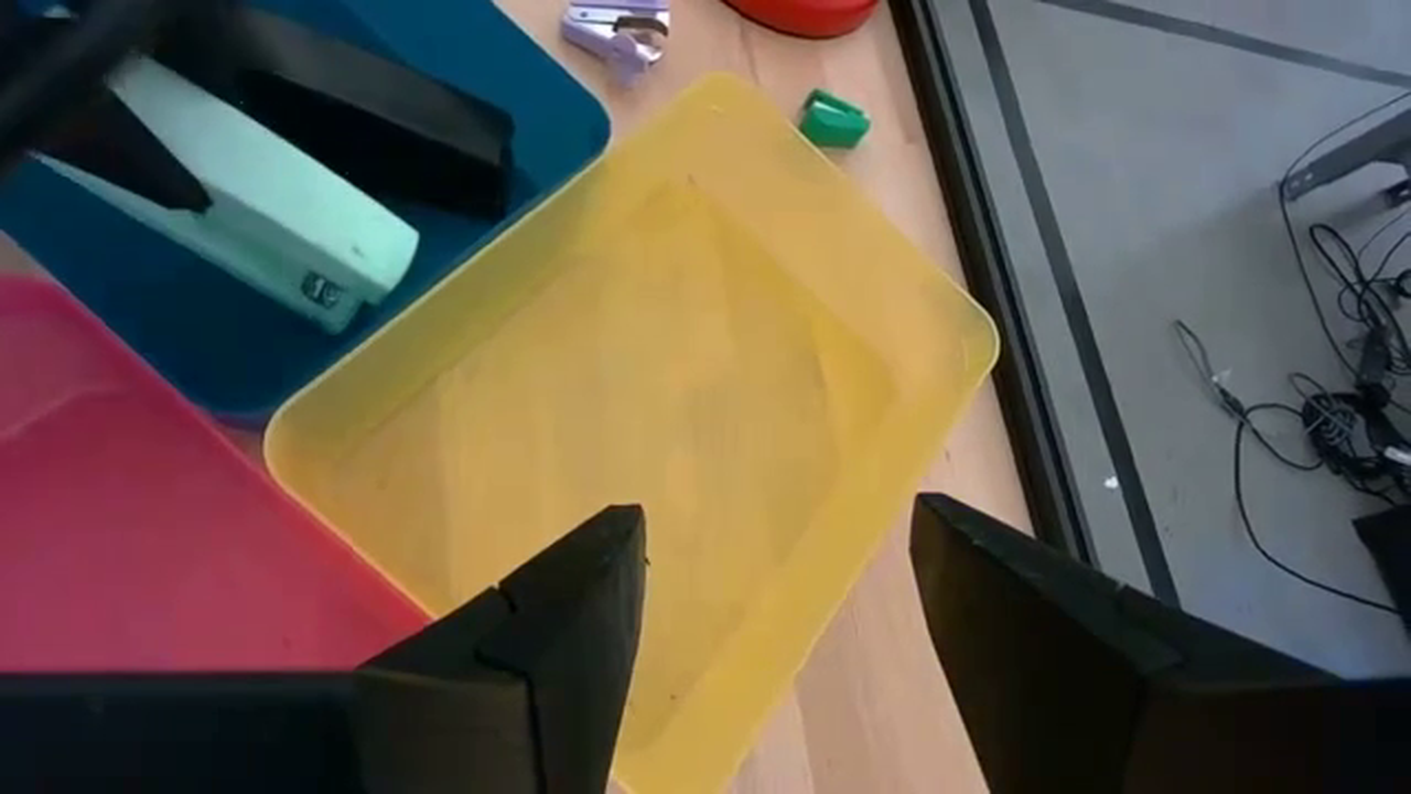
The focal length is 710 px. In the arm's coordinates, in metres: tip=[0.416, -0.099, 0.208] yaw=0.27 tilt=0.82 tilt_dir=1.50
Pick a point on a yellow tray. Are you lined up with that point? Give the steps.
Yellow tray: pixel (728, 398)
Where the gripper would land if it went straight down: (567, 632)
Gap right in the image ~ 0.069 m
Gap up in the image ~ 0.112 m
Image right, in the arm's axes = (cos(yaw), sin(yaw)) = (cos(0.27), sin(0.27)) = (0.964, 0.267)
Image up, in the arm's axes = (-sin(yaw), cos(yaw)) = (-0.267, 0.964)
Move = gap right * image right + gap up * image up = 0.069 * (0.964, 0.267) + 0.112 * (-0.267, 0.964) = (0.037, 0.126) m
Goal = tip + move = (0.416, -0.099) + (0.037, 0.126) = (0.453, 0.027) m
Distance to move = sqrt(0.037**2 + 0.126**2) = 0.131 m
Lined up (within 0.02 m)? 0.131 >= 0.02, so no
